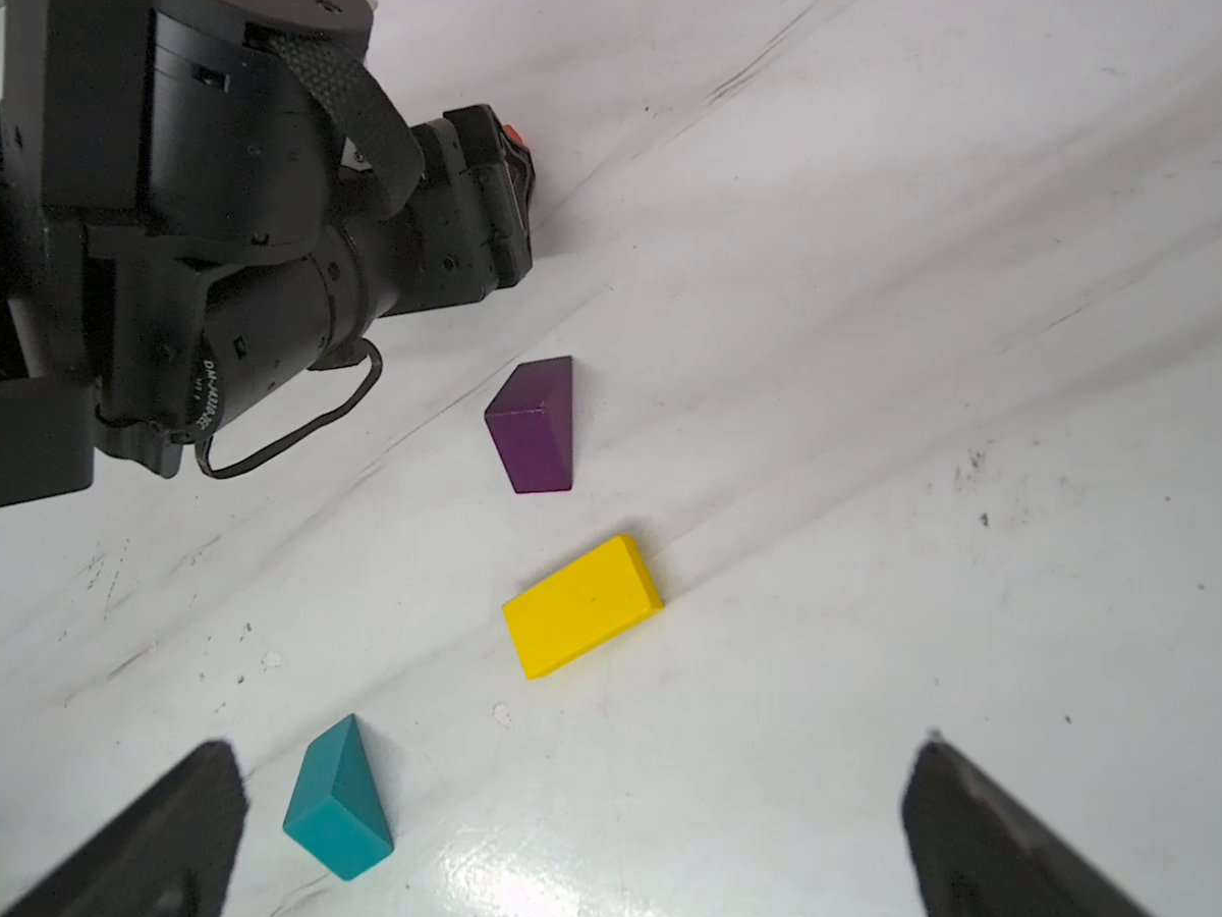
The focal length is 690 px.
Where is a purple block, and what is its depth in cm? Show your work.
Location: (528, 416)
Edges: (488, 425), (571, 424)
Size in the image = √((571 − 488)² + (425 − 424)²) = 83 px
Real size ≈ 3.6 cm
Depth = focal length × real size / size in the image = 690 × 3.6 / 83 = 29.9 cm
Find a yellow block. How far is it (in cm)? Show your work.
Location: (596, 598)
Edges: (513, 643), (645, 569)
Size in the image = √((645 − 513)² + (643 − 569)²) = 151 px
Real size ≈ 6.3 cm
Depth = focal length × real size / size in the image = 690 × 6.3 / 151 = 28.8 cm
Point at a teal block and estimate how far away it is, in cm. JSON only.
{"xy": [338, 823], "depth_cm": 29.0}
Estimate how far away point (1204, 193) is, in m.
0.225
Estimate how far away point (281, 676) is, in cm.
34.8
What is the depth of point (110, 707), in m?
0.396
